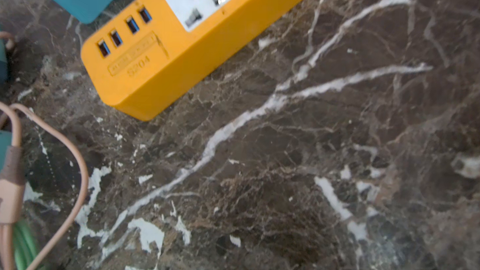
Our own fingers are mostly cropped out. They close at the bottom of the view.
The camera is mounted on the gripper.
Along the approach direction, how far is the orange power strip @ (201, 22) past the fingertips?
0.078 m.
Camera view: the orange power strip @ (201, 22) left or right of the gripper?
Left.
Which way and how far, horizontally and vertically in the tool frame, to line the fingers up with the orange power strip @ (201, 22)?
0.032 m to the left, then 0.085 m up.
